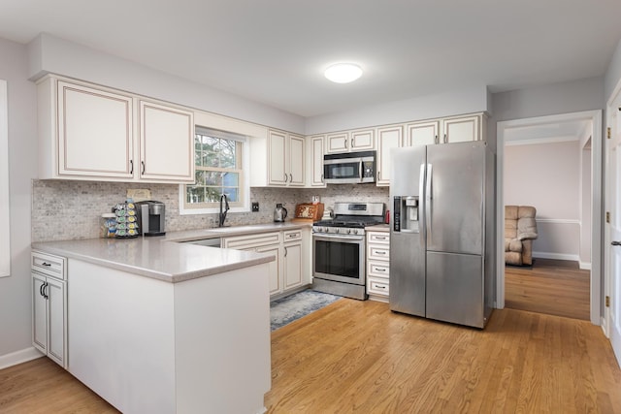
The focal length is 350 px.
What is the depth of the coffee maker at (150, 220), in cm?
306.2
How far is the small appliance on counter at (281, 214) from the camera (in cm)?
469.3
